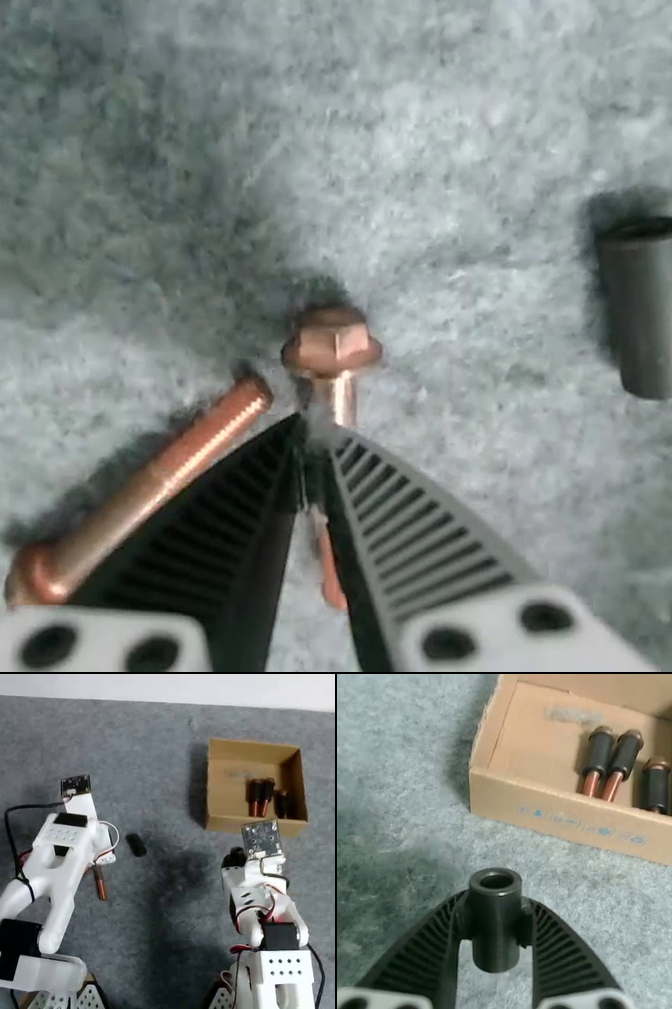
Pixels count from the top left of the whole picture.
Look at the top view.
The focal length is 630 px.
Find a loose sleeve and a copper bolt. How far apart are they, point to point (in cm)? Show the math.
Loose sleeve: pixel (656, 310), depth ≈ 12.3 cm
Copper bolt: pixel (330, 346), depth ≈ 12.4 cm
Gap in the image plane ≈ 6.3 cm
Depth gap = 12.4 - 12.3 = 0.1 cm
Distance = sqrt(gap in the image plane^2 + depth gap^2) = sqrt(6.3^2 + 0.1^2) = 6.3 cm
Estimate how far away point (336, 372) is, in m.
0.125
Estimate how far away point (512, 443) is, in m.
0.142
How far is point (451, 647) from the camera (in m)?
0.074
